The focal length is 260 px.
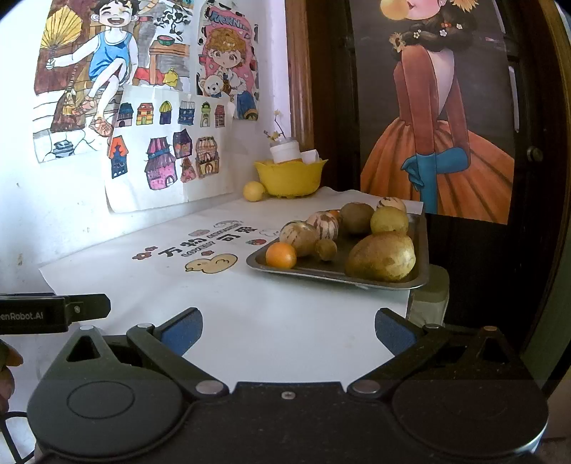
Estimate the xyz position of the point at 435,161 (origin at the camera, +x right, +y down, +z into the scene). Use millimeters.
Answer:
(519, -296, 807)

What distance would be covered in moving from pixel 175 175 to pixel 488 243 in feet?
3.38

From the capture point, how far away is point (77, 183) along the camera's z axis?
355 millimetres

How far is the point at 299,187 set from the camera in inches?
27.63

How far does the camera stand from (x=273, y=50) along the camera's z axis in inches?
29.20

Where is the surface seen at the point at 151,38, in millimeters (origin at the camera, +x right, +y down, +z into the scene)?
(-294, -447, 386)

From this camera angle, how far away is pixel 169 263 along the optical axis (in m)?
0.34

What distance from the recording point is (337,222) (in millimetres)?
387

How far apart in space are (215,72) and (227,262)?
21.44 inches

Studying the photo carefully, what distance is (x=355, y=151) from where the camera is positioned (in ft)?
3.12

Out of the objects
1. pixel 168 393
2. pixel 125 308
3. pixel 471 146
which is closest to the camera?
pixel 168 393

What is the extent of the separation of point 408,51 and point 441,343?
103.9cm

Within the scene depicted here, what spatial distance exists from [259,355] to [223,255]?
203 mm

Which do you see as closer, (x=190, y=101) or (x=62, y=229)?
(x=62, y=229)

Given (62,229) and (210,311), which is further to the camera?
(62,229)

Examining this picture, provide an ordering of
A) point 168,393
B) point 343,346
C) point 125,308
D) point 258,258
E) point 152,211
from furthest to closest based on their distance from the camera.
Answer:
point 152,211
point 258,258
point 125,308
point 343,346
point 168,393

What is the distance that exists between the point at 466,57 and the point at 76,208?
118.8 centimetres

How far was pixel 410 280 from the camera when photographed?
0.758 feet

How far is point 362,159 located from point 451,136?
35.6 centimetres

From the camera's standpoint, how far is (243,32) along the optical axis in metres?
0.61

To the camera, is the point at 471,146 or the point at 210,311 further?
the point at 471,146

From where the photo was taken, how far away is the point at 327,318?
0.719 feet

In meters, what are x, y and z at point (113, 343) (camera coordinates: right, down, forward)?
(-0.058, 0.032, 0.070)
